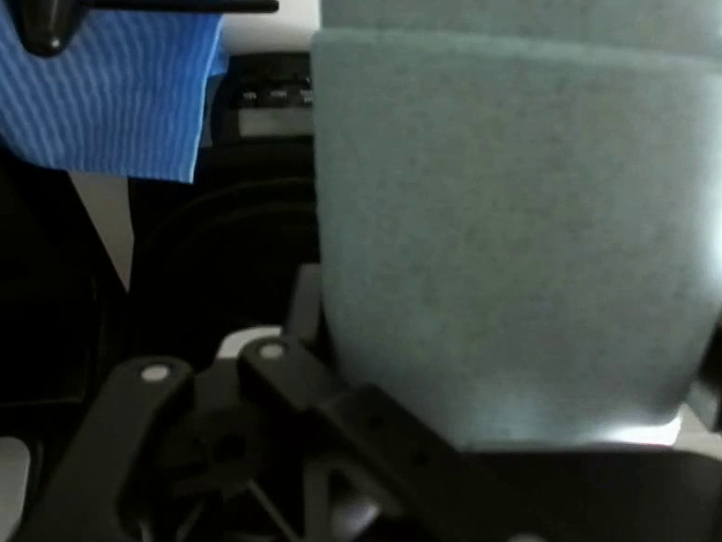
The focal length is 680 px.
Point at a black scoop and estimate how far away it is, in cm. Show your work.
Position in the image: (46, 11)
Opposite edges: (7, 10), (277, 10)
Apparent size = 277 - 7 = 270 px
Real size ~ 11.1 cm
Depth = focal length * real size / apparent size = 680 * 11.1 / 270 = 28.0 cm
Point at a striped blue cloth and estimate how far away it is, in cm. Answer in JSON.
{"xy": [69, 105], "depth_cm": 32.4}
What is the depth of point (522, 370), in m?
0.111
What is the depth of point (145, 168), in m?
0.312
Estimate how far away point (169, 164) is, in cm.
30.8
